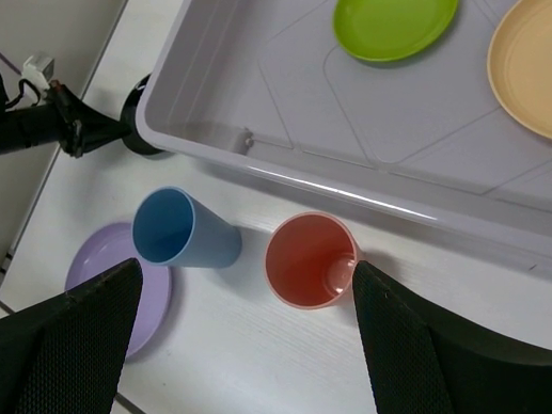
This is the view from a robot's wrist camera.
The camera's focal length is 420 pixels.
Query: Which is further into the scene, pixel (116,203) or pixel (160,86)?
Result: It would be pixel (116,203).
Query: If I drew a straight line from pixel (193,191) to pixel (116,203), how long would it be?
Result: Around 15 centimeters, point to point.
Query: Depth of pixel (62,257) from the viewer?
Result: Its depth is about 68 centimeters.
